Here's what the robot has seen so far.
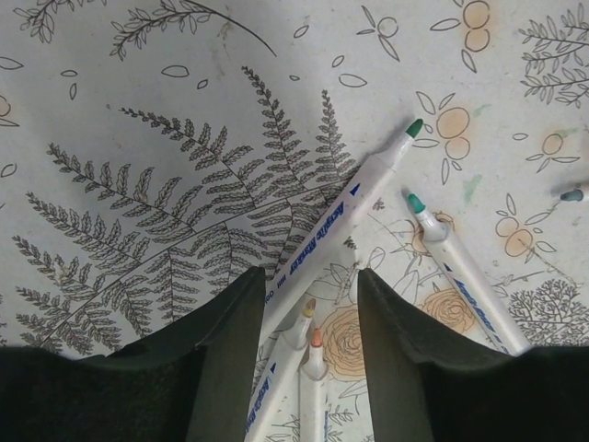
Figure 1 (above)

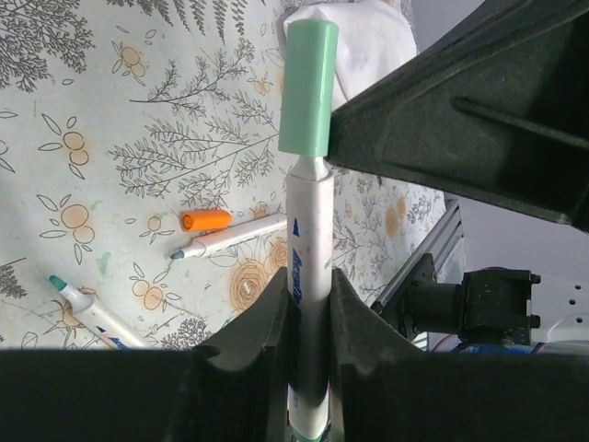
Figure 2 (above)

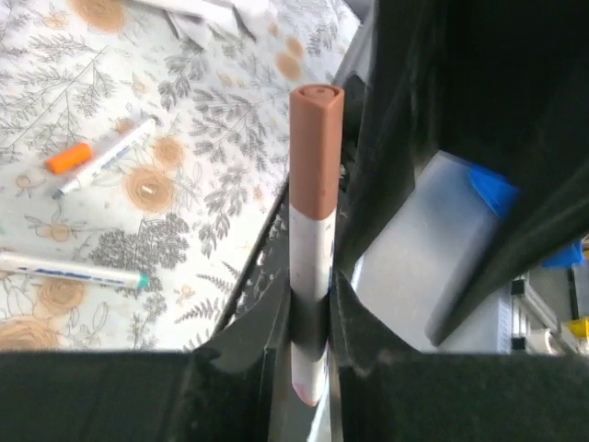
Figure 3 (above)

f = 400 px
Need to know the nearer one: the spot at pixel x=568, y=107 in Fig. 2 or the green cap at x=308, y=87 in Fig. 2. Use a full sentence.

Of the spot at pixel x=568, y=107 in Fig. 2 and the green cap at x=308, y=87 in Fig. 2, the lower depth value goes to the green cap at x=308, y=87 in Fig. 2.

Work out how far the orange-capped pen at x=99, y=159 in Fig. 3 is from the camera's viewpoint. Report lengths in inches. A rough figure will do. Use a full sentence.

Measured from the camera, the orange-capped pen at x=99, y=159 in Fig. 3 is 12 inches away.

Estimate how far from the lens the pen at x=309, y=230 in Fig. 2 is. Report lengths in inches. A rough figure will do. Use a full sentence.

Seen from the camera, the pen at x=309, y=230 in Fig. 2 lies at a depth of 4 inches.

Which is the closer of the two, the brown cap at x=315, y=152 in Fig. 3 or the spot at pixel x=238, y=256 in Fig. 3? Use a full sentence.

Of the two, the brown cap at x=315, y=152 in Fig. 3 and the spot at pixel x=238, y=256 in Fig. 3, the one nearest the camera is the brown cap at x=315, y=152 in Fig. 3.

